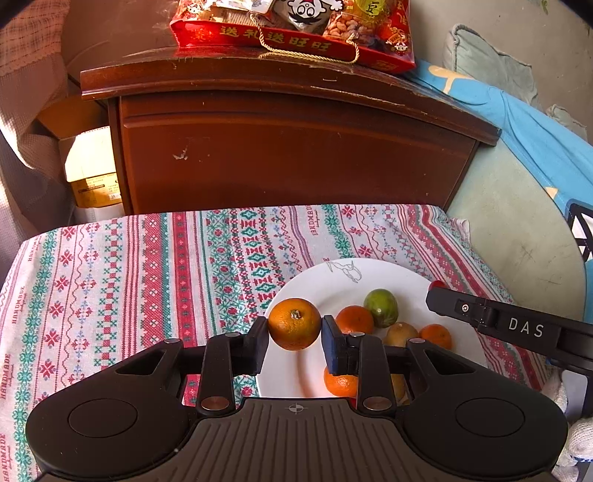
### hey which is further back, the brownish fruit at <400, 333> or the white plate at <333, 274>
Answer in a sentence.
Measured from the camera, the farther of the brownish fruit at <400, 333> and the white plate at <333, 274> is the white plate.

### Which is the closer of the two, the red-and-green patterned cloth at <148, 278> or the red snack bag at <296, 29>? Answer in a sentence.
From the camera's viewpoint, the closer of the red-and-green patterned cloth at <148, 278> and the red snack bag at <296, 29> is the red-and-green patterned cloth.

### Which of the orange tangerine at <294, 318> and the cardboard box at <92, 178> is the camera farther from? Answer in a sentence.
When the orange tangerine at <294, 318> and the cardboard box at <92, 178> are compared by camera distance, the farther is the cardboard box.

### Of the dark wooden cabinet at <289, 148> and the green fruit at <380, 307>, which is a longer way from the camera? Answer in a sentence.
Out of the dark wooden cabinet at <289, 148> and the green fruit at <380, 307>, the one further from the camera is the dark wooden cabinet.

